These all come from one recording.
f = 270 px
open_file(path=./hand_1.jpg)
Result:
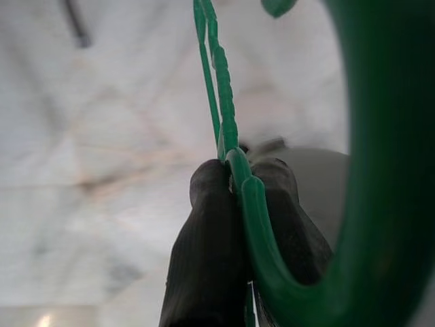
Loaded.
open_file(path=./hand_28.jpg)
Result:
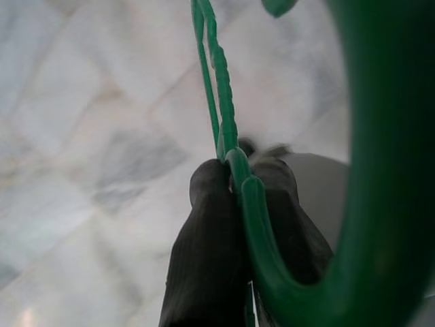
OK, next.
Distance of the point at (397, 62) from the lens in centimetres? 7.1 centimetres
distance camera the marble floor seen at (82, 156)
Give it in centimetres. 61.6 centimetres
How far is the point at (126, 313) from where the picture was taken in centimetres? 67.6 centimetres
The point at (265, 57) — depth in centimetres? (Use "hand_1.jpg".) 56.3 centimetres
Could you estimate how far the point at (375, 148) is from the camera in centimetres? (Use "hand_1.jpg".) 7.6 centimetres
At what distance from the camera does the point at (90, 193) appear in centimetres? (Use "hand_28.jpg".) 62.8 centimetres
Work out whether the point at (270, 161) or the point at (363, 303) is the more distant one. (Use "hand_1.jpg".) the point at (270, 161)
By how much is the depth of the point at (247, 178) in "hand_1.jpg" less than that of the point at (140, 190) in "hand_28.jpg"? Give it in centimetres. 54.5 centimetres
